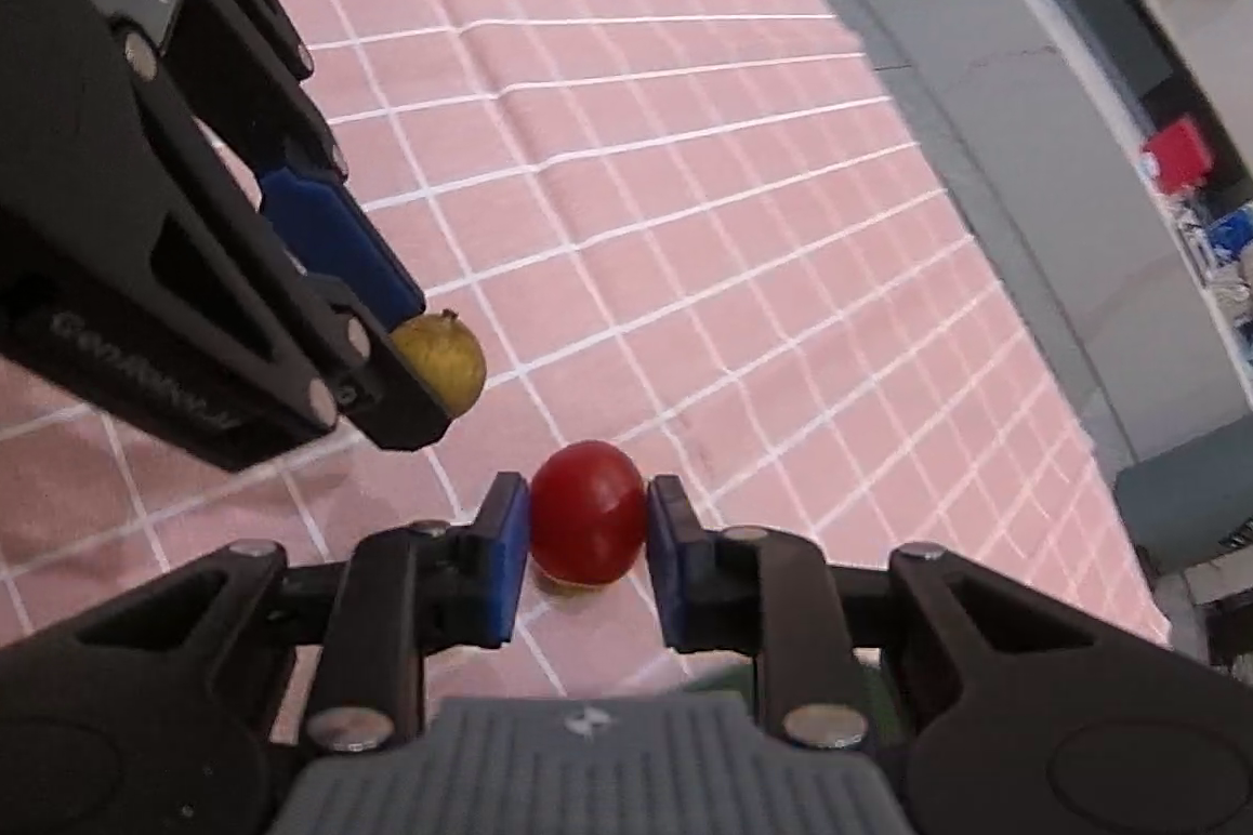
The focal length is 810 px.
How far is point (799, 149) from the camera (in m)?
0.447
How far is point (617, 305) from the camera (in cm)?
32.2
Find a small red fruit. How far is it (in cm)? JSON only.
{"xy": [587, 493], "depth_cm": 14.5}
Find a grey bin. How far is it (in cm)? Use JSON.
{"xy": [1241, 484], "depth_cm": 105.5}
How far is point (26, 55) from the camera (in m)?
0.068
